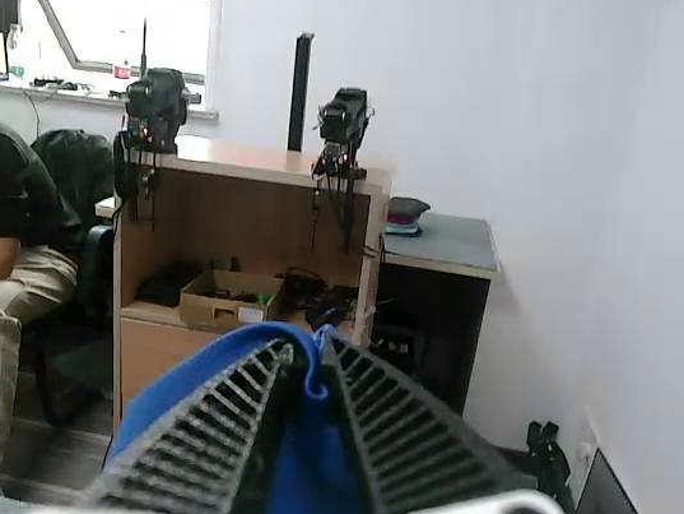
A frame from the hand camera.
[request] When you look at this picture and think about how far things are from the camera, which would you say is nearer, the spot at pixel <432, 135> or the spot at pixel <483, 286>?
[reply] spot at pixel <483, 286>
[request] When you look at this picture and think about how far things are from the camera, which would you say is nearer, the spot at pixel <623, 315> or the spot at pixel <68, 95>?
[reply] spot at pixel <623, 315>
[request] When you look at this picture and think about how far things are from the camera, which would you say is nearer, the spot at pixel <505, 189> or the spot at pixel <620, 476>?
[reply] spot at pixel <620, 476>
[request] What is the depth value of the spot at pixel <564, 339> in m? Number only.
[reply] 1.39
